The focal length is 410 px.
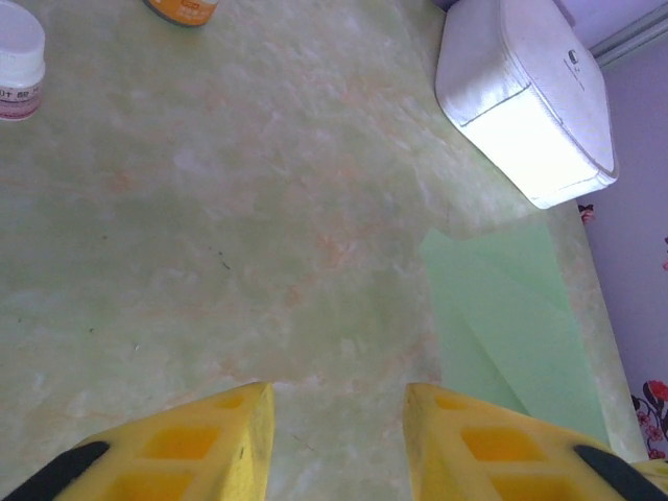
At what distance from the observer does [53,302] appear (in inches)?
7.48

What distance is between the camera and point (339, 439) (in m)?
0.265

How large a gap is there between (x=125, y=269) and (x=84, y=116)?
0.289ft

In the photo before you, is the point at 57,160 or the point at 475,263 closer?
the point at 57,160

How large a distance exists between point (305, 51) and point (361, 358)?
257 millimetres

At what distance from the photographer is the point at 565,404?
0.458 meters

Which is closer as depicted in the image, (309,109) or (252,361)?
(252,361)

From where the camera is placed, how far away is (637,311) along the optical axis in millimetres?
626

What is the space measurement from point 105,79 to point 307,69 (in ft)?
0.537

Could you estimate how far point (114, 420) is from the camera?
0.630 ft

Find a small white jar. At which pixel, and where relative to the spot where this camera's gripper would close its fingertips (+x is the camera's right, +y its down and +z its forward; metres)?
(21, 61), offset (-0.130, -0.108, 0.073)

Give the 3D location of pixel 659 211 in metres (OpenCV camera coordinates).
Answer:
(0.495, -0.059, 0.618)

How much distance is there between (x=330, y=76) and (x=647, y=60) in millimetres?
595

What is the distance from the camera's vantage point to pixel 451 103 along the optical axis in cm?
45.8

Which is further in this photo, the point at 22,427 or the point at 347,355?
the point at 347,355

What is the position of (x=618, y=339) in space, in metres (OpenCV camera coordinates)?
(0.450, 0.142, 0.642)

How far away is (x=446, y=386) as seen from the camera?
343mm

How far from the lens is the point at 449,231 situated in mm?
409
